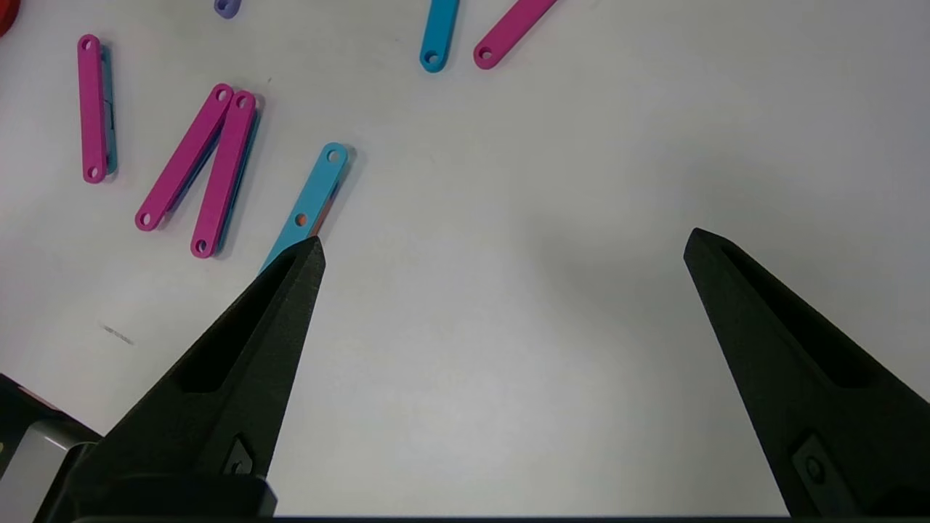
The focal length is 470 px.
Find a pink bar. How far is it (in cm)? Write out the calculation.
Location: (208, 120)
Opposite edges: (142, 229), (229, 87)
Apparent size = sqrt((229 - 142)**2 + (229 - 87)**2) = 167 px
Actual size ~ 12.8 cm
Depth = focal length * actual size / apparent size = 470 * 12.8 / 167 = 36.0 cm
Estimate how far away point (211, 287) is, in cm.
35.2
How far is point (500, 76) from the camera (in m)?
0.324
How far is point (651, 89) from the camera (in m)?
0.301
